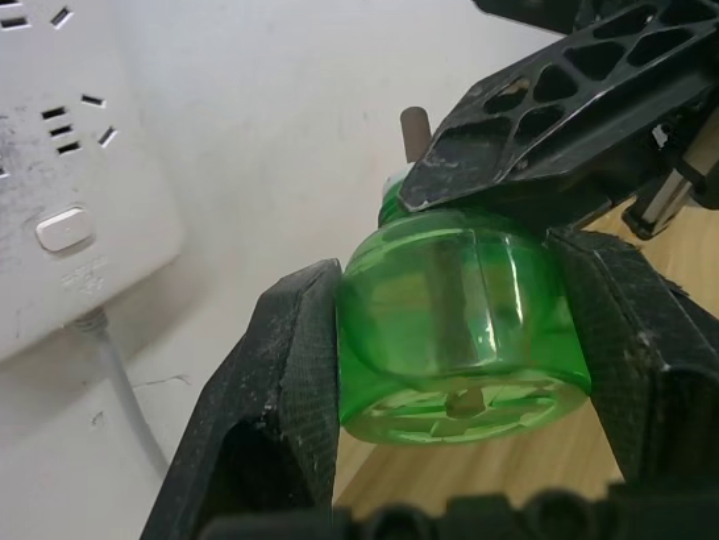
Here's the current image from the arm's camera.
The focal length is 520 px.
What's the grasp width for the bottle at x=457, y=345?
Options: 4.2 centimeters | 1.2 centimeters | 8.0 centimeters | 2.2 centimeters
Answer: 4.2 centimeters
